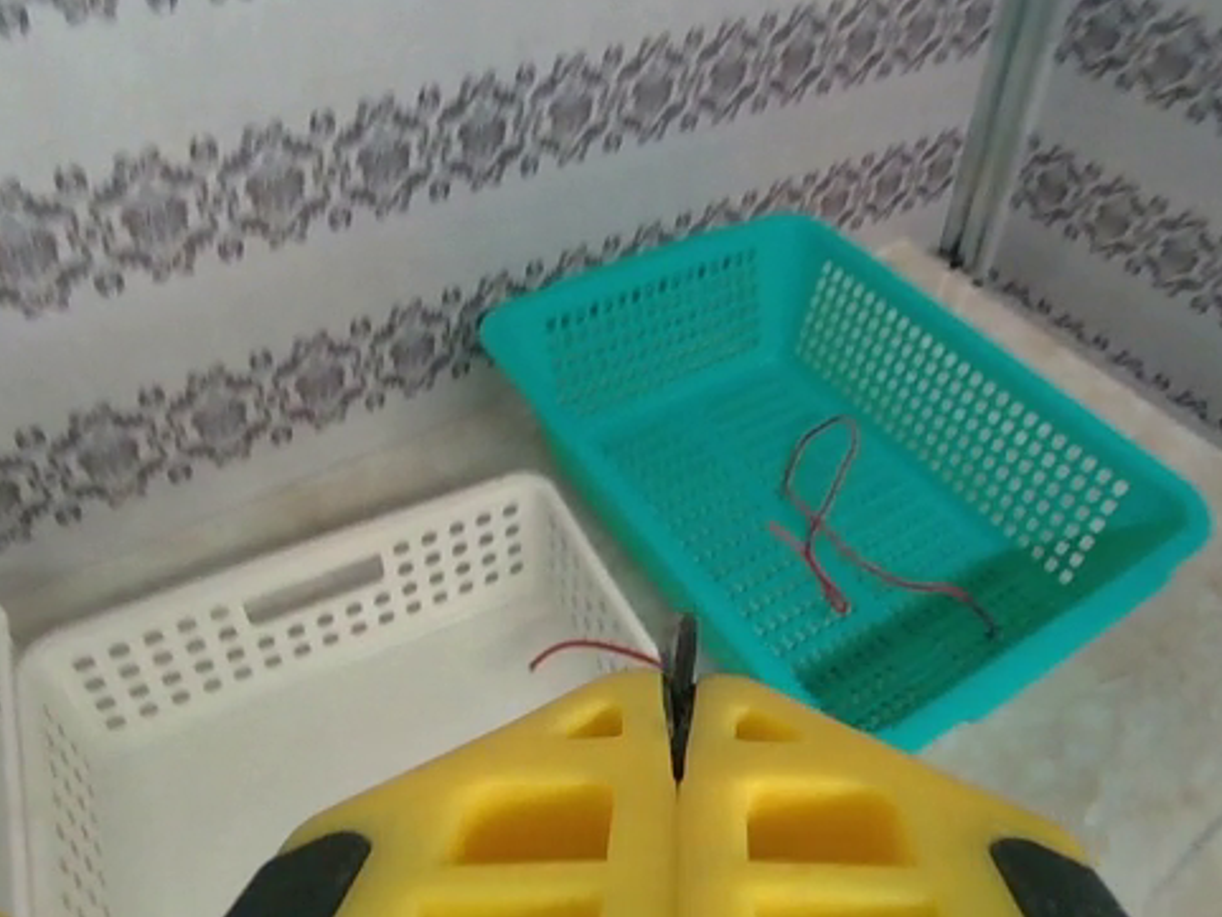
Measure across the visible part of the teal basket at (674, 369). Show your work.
Physical span ≈ 35.2 cm
Edge pixels: (555, 285), (1066, 653)
Span in pixels = √((1066 − 555)² + (653 − 285)²) = 630 px
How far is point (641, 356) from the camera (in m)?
0.67
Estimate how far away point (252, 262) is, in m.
0.54
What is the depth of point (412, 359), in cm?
63.5
